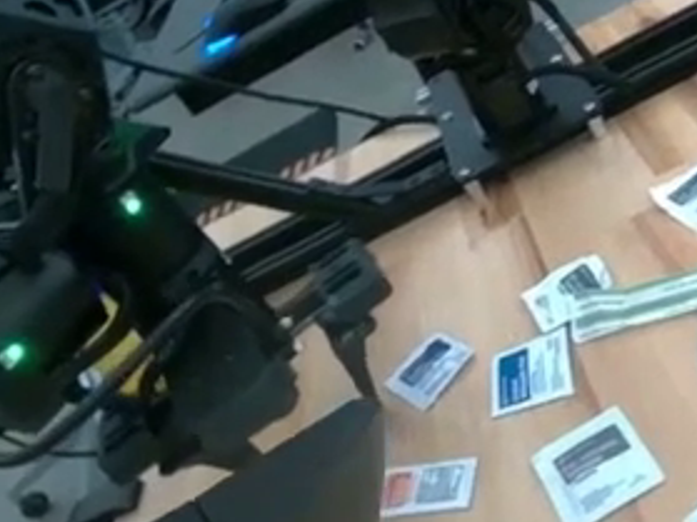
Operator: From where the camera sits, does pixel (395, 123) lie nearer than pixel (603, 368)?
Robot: nope
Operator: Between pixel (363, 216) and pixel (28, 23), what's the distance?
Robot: ~0.325 metres
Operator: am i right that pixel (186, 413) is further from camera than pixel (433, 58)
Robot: nope
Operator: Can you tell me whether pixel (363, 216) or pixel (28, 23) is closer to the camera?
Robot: pixel (28, 23)
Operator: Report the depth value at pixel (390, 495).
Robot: ~0.446 metres
